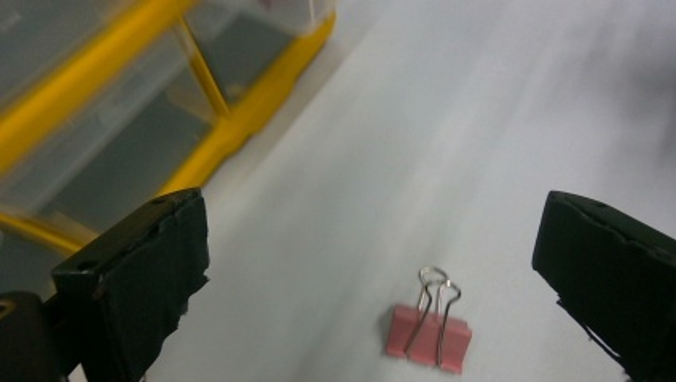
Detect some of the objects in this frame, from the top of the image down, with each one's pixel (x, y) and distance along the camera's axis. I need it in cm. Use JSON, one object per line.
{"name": "yellow storage organizer", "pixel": [141, 110], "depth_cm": 18.6}
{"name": "pink binder clip", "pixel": [420, 335], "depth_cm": 18.6}

